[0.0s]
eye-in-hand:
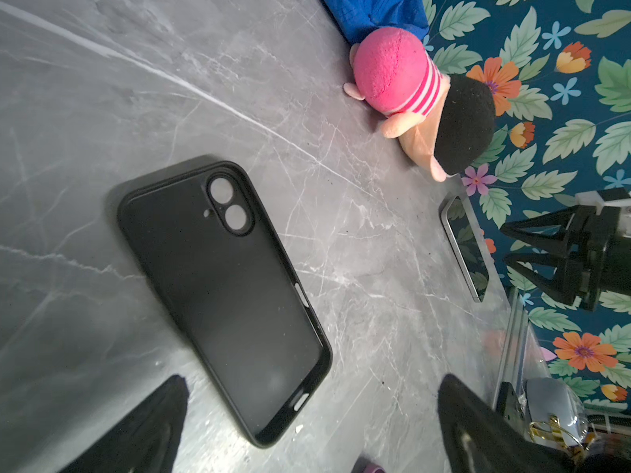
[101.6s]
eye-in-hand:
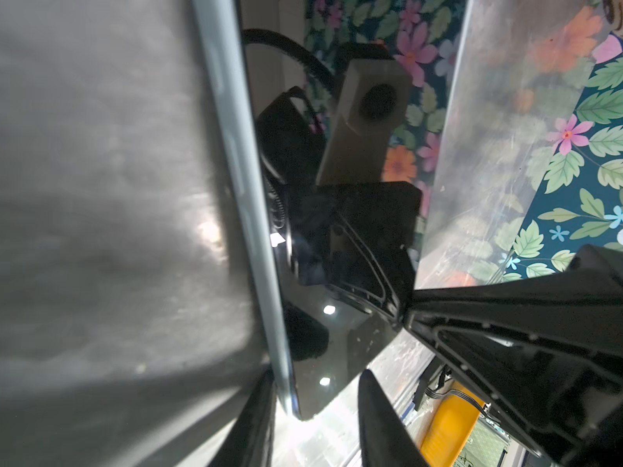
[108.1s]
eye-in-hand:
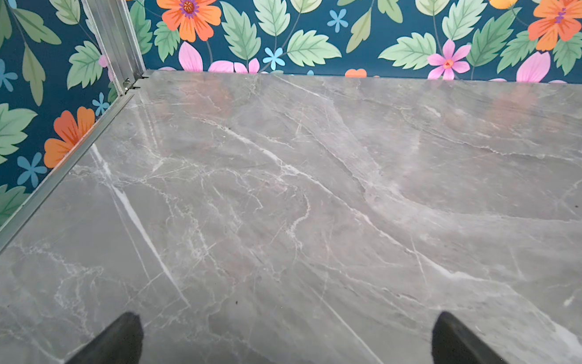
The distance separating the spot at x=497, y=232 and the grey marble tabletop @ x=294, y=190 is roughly 6.4in.
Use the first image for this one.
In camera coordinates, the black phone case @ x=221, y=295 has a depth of 6.2in.
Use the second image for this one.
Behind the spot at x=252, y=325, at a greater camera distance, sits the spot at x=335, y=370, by 1.2in.
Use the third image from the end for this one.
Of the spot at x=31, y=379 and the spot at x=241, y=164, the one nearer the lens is the spot at x=31, y=379.
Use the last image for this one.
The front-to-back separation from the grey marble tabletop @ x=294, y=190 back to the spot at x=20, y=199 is 1.8in.
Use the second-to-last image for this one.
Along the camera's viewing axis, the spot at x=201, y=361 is 2.8in out.
